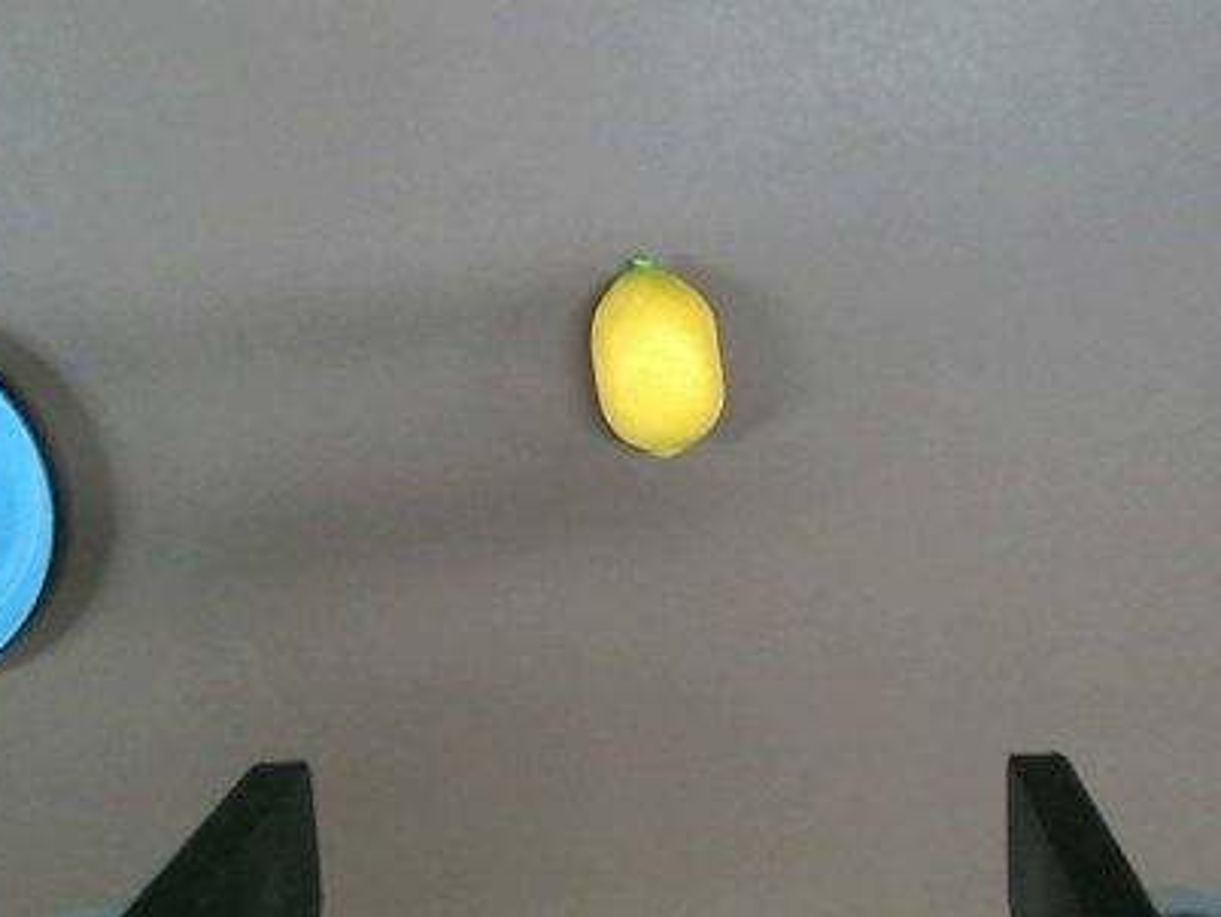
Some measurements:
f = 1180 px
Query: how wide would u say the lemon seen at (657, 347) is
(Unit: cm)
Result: 5.6 centimeters
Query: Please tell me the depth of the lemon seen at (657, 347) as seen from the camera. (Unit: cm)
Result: 51.8 centimeters
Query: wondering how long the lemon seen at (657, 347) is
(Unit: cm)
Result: 9.2 centimeters
